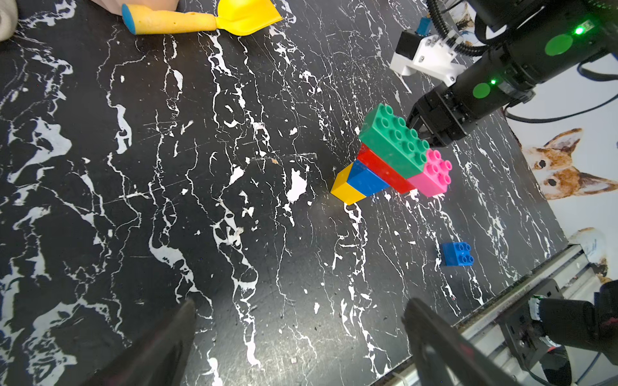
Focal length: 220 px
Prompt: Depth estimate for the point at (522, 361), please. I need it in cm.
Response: 31.6 centimeters or so.

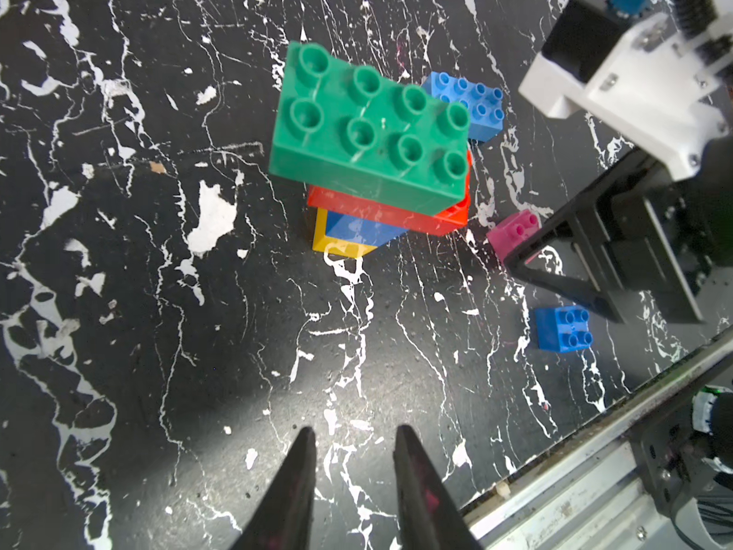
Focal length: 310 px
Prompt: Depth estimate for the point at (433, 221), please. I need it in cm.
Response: 12.2 centimeters or so.

